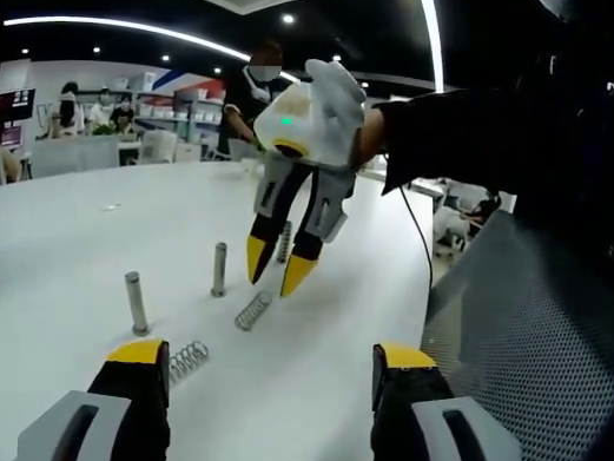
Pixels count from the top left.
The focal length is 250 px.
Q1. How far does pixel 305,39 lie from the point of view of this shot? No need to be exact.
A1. Somewhere near 324 centimeters.

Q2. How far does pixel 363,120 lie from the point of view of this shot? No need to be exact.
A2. Somewhere near 17 centimeters.

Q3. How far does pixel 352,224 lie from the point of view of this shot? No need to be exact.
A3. Somewhere near 61 centimeters.

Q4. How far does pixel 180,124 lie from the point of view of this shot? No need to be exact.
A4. Somewhere near 358 centimeters.

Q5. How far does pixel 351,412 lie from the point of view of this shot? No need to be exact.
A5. Somewhere near 15 centimeters.

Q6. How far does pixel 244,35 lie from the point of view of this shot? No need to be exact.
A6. Somewhere near 315 centimeters.

